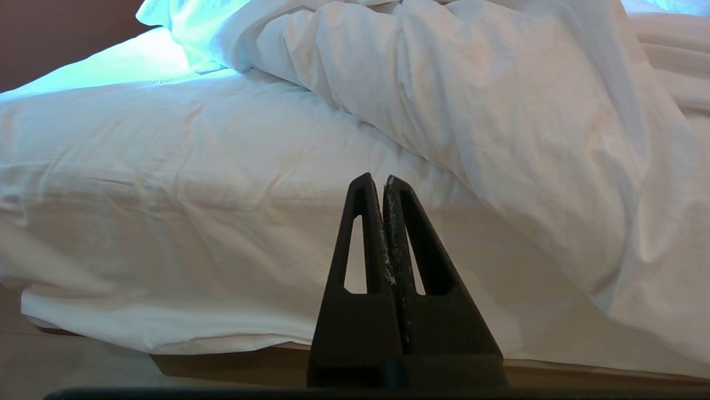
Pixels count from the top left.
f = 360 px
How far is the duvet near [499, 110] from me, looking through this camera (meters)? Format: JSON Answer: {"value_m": 0.283}
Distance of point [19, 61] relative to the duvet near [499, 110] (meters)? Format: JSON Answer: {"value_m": 1.614}
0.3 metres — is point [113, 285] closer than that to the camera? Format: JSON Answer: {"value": false}
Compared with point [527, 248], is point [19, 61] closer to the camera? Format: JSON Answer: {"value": false}
